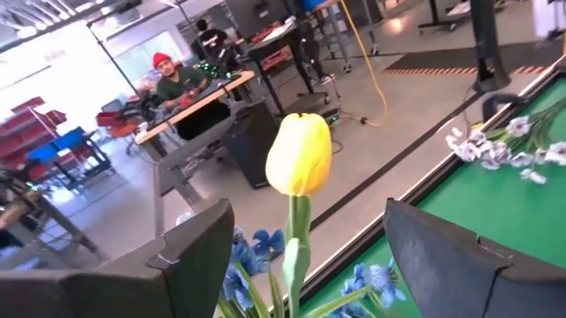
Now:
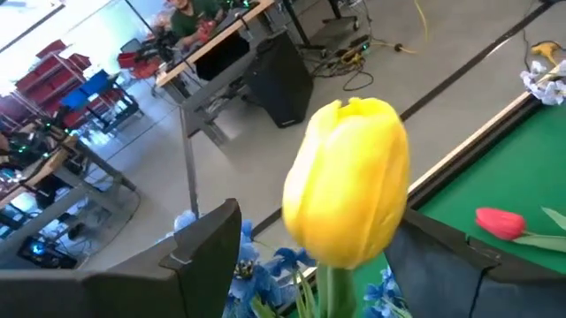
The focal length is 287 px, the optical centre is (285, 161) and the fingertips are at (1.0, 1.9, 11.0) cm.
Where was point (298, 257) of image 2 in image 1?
[272, 240]
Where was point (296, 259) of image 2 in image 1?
[268, 245]
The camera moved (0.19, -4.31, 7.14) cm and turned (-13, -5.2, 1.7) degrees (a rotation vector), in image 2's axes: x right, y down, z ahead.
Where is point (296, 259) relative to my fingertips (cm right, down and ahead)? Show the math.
In image 1: (268, 245)
Lens distortion: small
Corrected for the turn = (268, 245) rotated by (13, 5.2, -1.7) degrees = (296, 178)
Disparity in y = 178 - 259 = -81 px
Pixels from centre = 178 - 161 = 17 px
Depth = (focal length * move down - pixels from centre * move ahead) / disparity = (287 * (-4.31) - 17 * 7.14) / (-81) = (-1236.97 - 121.38) / (-81) = -1358.35 / (-81) = 16.8 cm
Right of the camera = (x - centre x) * depth / focal length = (296 - 285) * 16.8 / 287 = 0.6 cm
Down from the camera = (y - centre y) * depth / focal length = (259 - 161) * 16.8 / 287 = 5.7 cm
Offset = (right, down, depth) - fingertips = (0.6, 5.7, 16.8) - (1.0, 1.9, 11.0) = (-0.4, 3.8, 5.8) cm
Between the fingers? no
